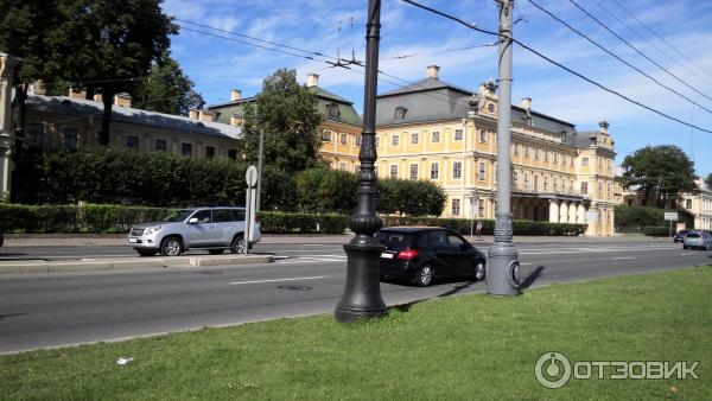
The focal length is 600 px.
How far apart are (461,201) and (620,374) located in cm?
6726

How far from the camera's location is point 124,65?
42125mm

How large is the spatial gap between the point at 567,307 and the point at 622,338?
248 cm

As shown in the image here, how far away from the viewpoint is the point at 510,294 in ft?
37.1

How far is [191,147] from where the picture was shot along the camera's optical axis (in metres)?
61.7

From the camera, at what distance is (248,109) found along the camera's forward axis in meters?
60.2

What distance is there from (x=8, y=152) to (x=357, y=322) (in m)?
37.5

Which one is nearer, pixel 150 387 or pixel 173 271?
pixel 150 387

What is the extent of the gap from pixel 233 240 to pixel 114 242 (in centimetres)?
990

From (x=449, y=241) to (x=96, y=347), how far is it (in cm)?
1065

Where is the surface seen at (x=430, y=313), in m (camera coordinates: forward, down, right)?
(9.00, 1.71, 1.12)

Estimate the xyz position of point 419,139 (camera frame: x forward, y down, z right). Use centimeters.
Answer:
(7662, -784, 814)

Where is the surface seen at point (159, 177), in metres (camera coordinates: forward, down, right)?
(40.28, -1.56, -13.24)

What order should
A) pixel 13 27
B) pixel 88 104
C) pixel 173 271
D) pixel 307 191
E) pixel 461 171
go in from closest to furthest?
pixel 173 271, pixel 13 27, pixel 307 191, pixel 88 104, pixel 461 171

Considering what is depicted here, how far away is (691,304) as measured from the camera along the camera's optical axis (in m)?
10.7

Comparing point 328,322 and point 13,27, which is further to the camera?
point 13,27

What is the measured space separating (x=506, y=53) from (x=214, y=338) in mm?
8502

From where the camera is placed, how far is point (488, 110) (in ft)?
242

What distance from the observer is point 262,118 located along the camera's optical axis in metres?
58.5

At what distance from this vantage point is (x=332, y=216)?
43250 millimetres

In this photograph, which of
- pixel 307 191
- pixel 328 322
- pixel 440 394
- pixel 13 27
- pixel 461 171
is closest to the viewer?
pixel 440 394

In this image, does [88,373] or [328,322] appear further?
[328,322]

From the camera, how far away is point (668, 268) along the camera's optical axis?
2259cm
